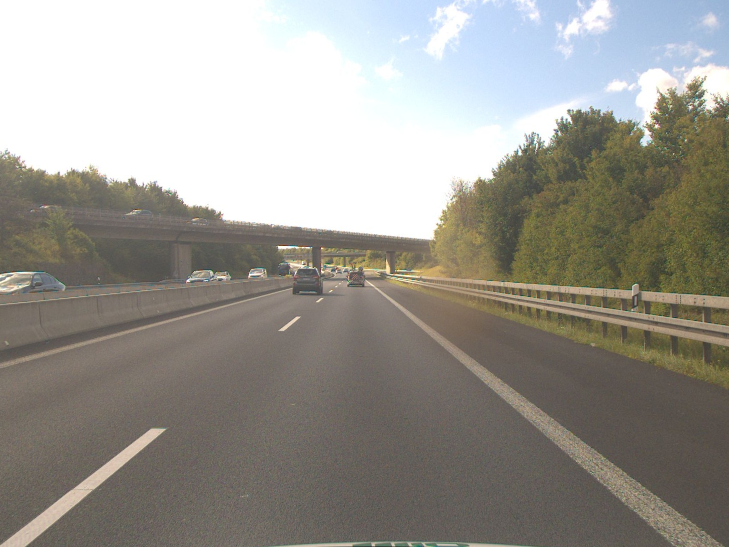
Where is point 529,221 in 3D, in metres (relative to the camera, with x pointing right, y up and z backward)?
(9.01, 2.72, -40.10)

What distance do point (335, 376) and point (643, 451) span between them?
5.43 metres

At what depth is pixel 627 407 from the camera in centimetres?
859

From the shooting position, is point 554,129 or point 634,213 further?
point 554,129

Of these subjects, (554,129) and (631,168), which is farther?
(554,129)

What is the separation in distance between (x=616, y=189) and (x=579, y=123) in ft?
53.8

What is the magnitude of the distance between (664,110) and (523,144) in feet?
81.5

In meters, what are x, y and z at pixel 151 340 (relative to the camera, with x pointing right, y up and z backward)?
(-4.66, -1.40, -16.13)

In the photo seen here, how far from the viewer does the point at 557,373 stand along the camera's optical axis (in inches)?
450

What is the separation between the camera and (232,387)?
383 inches

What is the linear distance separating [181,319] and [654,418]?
57.9 feet

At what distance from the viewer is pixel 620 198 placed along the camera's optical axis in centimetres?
2667

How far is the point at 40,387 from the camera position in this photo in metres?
9.68

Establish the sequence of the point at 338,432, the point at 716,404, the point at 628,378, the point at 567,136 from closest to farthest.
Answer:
the point at 338,432 → the point at 716,404 → the point at 628,378 → the point at 567,136

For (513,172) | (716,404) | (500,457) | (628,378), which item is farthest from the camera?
(513,172)

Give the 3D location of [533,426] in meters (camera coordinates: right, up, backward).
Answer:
(1.71, -1.48, -7.44)

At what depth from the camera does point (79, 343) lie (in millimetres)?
15490

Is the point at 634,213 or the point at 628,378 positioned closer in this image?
the point at 628,378

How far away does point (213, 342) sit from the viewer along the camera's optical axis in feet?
52.9

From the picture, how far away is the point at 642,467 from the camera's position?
5.92 meters

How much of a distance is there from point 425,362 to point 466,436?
5570mm

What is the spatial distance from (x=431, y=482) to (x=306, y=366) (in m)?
7.00

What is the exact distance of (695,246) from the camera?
20.1 meters
